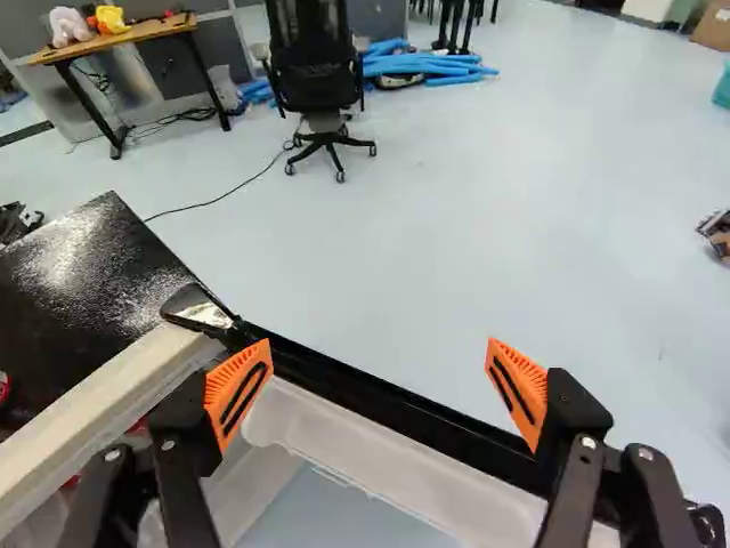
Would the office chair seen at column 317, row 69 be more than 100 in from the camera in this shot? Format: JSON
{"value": false}

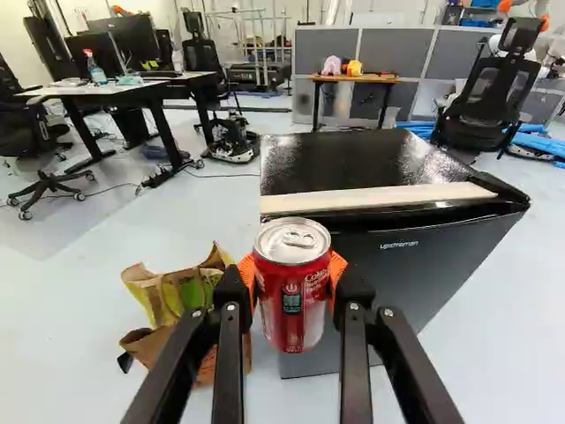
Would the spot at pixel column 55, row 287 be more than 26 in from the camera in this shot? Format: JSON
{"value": true}

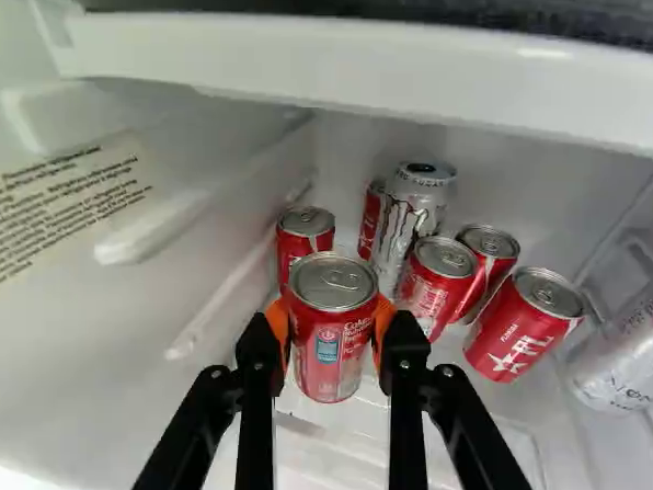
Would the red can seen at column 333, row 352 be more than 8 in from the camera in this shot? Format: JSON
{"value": false}

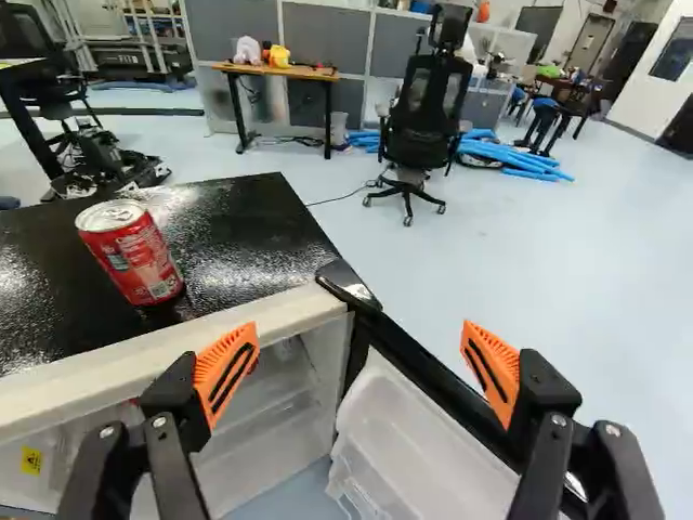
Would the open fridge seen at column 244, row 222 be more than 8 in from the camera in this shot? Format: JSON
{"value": true}

